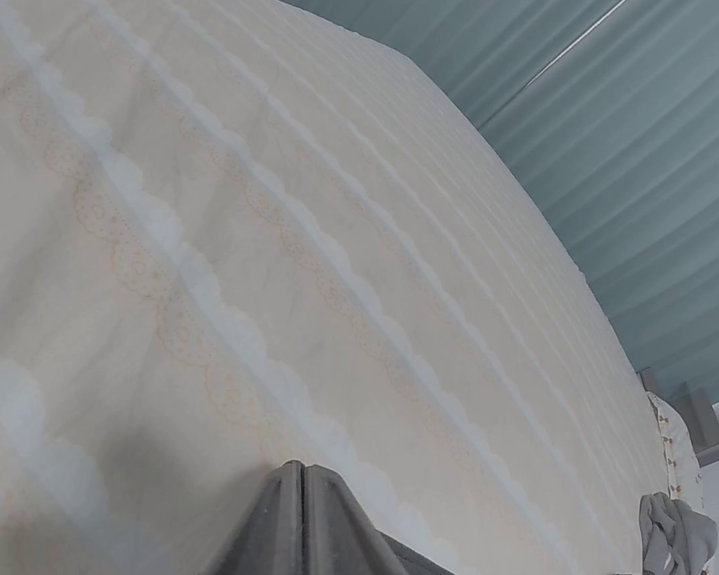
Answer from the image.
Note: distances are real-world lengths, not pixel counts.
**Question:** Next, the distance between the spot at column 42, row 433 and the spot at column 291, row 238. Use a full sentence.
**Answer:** Measured in 3D, the distance from the spot at column 42, row 433 to the spot at column 291, row 238 is 136mm.

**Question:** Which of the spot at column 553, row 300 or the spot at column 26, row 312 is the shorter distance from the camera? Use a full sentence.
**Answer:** In the depth comparison of the spot at column 553, row 300 and the spot at column 26, row 312, the closer one is the spot at column 26, row 312.

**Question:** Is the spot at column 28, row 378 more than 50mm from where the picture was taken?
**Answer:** yep

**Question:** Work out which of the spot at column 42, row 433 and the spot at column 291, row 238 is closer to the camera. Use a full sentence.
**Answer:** Weighing the spot at column 42, row 433 against the spot at column 291, row 238 for camera distance, the nearer is the spot at column 42, row 433.

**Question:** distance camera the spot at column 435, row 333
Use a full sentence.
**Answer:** The image puts the spot at column 435, row 333 at a depth of 222mm.

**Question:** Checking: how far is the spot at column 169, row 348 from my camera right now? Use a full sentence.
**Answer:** The depth of the spot at column 169, row 348 is 104mm.

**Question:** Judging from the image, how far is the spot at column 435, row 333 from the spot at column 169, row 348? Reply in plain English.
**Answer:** Straight-line distance, the spot at column 435, row 333 to the spot at column 169, row 348: 163mm.

